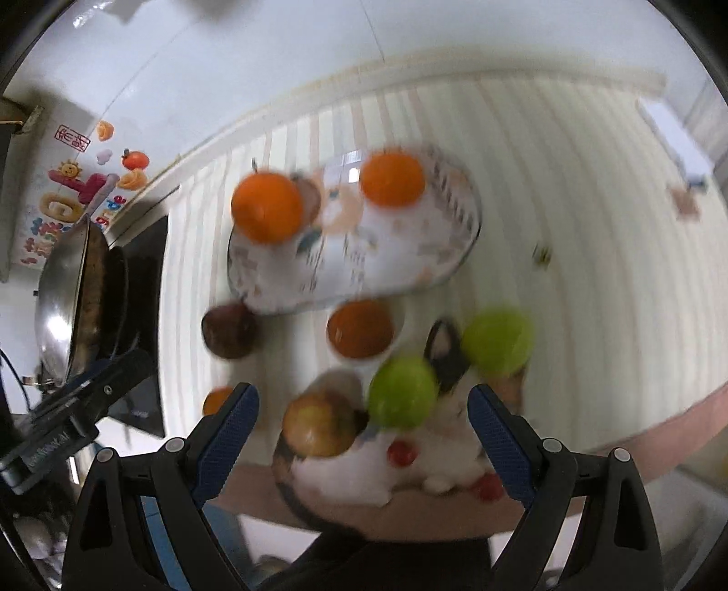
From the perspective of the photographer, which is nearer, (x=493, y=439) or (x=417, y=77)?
(x=493, y=439)

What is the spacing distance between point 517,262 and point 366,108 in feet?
0.925

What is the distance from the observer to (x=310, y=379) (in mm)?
279

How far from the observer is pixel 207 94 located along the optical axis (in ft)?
0.879

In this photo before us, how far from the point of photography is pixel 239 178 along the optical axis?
36.5cm

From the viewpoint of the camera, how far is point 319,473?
10.23 inches

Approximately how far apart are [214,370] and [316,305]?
0.172 m

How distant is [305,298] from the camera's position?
0.888 feet

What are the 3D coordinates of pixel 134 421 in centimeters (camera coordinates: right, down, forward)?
(-44.4, 22.1, 38.1)

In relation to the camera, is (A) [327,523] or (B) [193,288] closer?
(A) [327,523]

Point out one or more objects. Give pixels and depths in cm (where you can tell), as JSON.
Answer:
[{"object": "cat-shaped mat", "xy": [437, 437], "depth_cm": 23.1}, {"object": "steel wok", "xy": [73, 300]}, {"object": "yellowish apple", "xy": [319, 423], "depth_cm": 21.0}, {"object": "dark red apple", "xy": [229, 330], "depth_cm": 26.0}, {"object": "floral plate", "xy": [387, 268], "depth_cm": 26.0}]

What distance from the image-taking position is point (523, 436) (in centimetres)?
7.1

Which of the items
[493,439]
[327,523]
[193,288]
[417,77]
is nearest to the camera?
[493,439]

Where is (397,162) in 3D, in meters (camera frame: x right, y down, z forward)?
(0.031, -0.128, 0.222)

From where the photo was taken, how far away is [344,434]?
0.216m

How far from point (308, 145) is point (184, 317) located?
0.305 metres

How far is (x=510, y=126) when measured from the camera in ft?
0.810

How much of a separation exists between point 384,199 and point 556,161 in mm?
208
